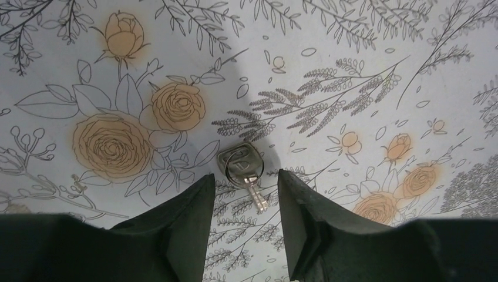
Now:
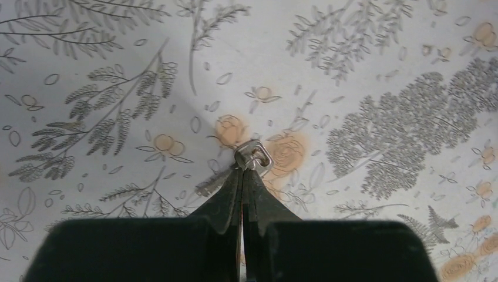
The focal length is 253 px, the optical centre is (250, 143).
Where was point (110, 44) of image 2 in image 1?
[369, 42]
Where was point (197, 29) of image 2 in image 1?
[431, 57]
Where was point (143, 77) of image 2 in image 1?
[372, 79]
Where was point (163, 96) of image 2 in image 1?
[375, 100]
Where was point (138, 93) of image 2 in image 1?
[361, 91]
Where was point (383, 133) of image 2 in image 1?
[489, 187]
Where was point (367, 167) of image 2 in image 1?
[464, 210]
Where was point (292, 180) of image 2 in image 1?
[411, 203]
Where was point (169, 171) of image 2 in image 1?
[336, 165]
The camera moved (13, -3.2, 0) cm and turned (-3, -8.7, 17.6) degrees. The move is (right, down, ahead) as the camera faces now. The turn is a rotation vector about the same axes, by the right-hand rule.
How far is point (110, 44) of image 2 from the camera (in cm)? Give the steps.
Same point in image 1: (369, 42)
Lens distortion: small
With the camera's turn undone = (369, 42) rotated by (3, 8.7, -17.6) degrees = (380, -24)
Shift in x = 380 - 110 = 270 px
Pixels from centre = 380 - 250 = 130 px
Depth = (focal length * move right - pixels from centre * move ahead) / shift = (253 * 13 - 130 * 0) / 270 = (3289 - 0) / 270 = 3289 / 270 = 12.2 cm
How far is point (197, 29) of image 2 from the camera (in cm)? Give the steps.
Same point in image 1: (431, 57)
Lens distortion: small
With the camera's turn undone = (431, 57) rotated by (3, 8.7, -17.6) degrees = (458, -35)
Shift in x = 458 - 197 = 261 px
Pixels from centre = 458 - 250 = 208 px
Depth = (focal length * move right - pixels from centre * move ahead) / shift = (253 * 13 - 208 * 0) / 261 = (3289 - 0) / 261 = 3289 / 261 = 12.6 cm
